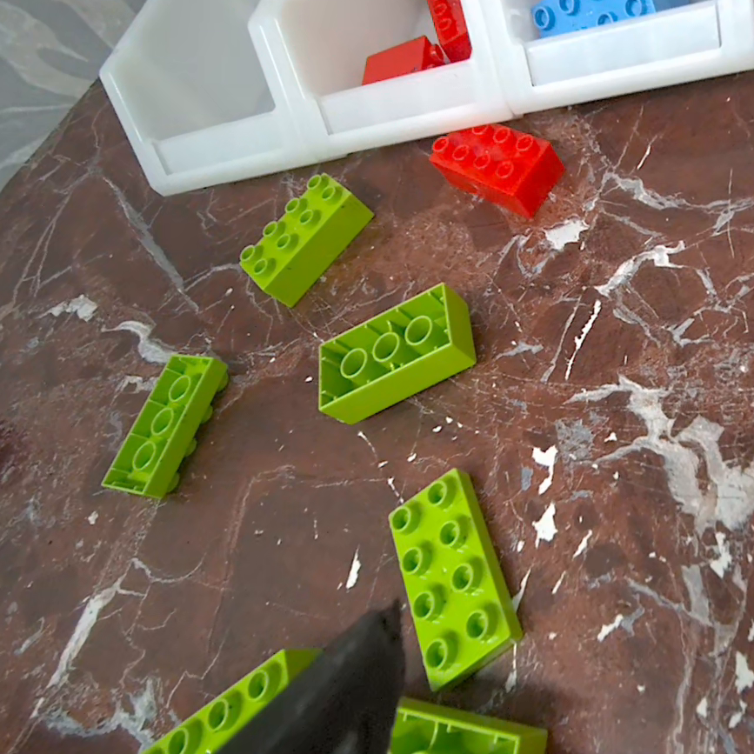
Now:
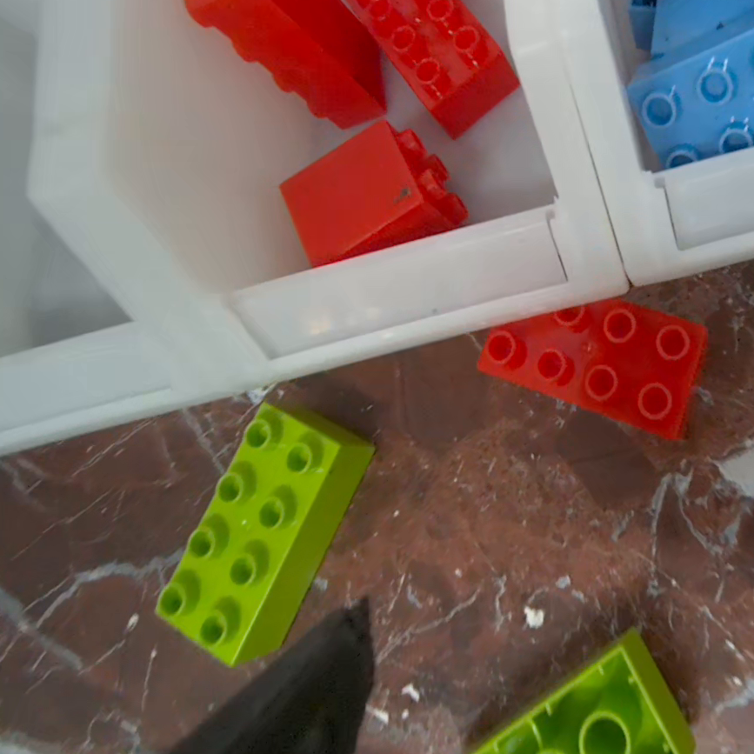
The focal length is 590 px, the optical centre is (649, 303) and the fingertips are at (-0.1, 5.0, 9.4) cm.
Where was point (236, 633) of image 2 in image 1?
[270, 272]
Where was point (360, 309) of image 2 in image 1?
[376, 110]
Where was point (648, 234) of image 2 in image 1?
[517, 77]
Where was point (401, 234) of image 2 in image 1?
[402, 73]
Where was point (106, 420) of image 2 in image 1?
[250, 169]
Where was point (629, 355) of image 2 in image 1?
[500, 149]
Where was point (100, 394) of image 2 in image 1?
[250, 149]
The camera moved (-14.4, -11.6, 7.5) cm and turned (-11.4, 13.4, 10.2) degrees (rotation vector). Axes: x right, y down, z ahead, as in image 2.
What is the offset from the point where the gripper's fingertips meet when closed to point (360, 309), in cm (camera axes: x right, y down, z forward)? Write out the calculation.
In image 1: (376, 110)
Lens distortion: small, but non-square pixels can throw off triangulation
Estimated depth: about 16.5 cm
Right of the camera = (x - centre x) * depth / focal length = (360 - 649) * 16.5 / 590 = -8.1 cm
Down from the camera = (y - centre y) * depth / focal length = (309 - 303) * 16.5 / 590 = 0.2 cm
Offset = (right, down, depth) - fingertips = (-8.1, 0.2, 16.5) - (-0.1, 5.0, 9.4) = (-8.0, -4.8, 7.1) cm
Is that point where the fingertips would close? no
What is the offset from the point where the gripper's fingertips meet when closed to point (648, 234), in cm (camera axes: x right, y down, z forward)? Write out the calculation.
In image 1: (517, 77)
Lens distortion: small
Corrected for the turn = (517, 77) rotated by (11.4, -13.4, -10.2) degrees = (277, -55)
Shift in x = 277 - 648 = -371 px
Pixels from centre = 277 - 649 = -372 px
Depth = (focal length * move right - pixels from centre * move ahead) / shift = (590 * (-14.4) - (-372) * 7.5) / (-371) = (-8496 - (-2790)) / (-371) = -5706 / (-371) = 15.4 cm
Right of the camera = (x - centre x) * depth / focal length = (648 - 649) * 15.4 / 590 = 0.0 cm
Down from the camera = (y - centre y) * depth / focal length = (234 - 303) * 15.4 / 590 = -1.8 cm
Offset = (right, down, depth) - fingertips = (0.0, -1.8, 15.4) - (-0.1, 5.0, 9.4) = (0.1, -6.8, 6.0) cm
Is that point where the fingertips would close? no
